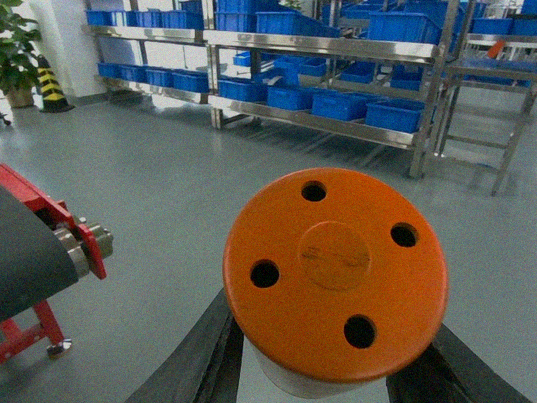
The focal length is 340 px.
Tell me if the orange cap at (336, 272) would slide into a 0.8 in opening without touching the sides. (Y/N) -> N
